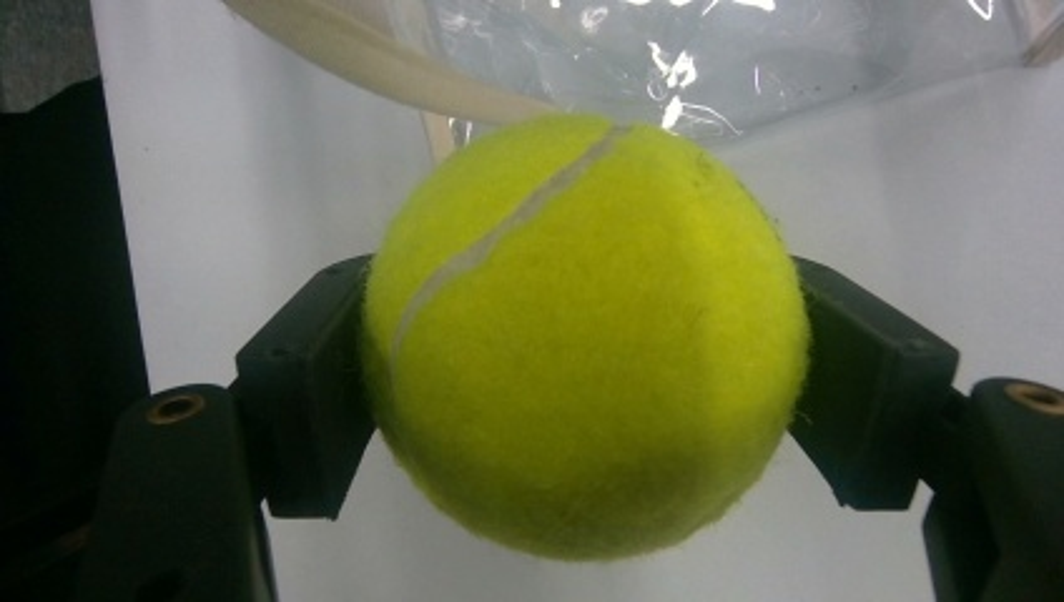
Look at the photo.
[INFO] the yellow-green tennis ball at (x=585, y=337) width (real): 6.5 centimeters
